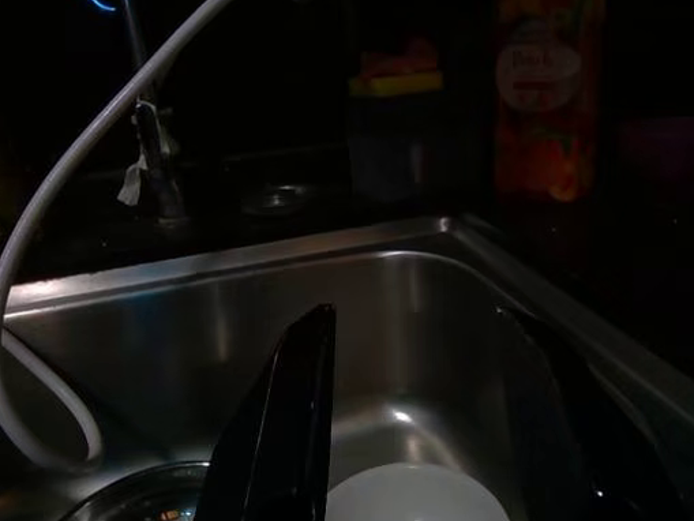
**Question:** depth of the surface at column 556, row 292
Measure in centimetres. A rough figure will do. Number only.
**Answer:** 36

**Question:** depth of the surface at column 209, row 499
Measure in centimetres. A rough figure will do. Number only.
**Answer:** 7

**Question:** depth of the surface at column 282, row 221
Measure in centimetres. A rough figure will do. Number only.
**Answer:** 51

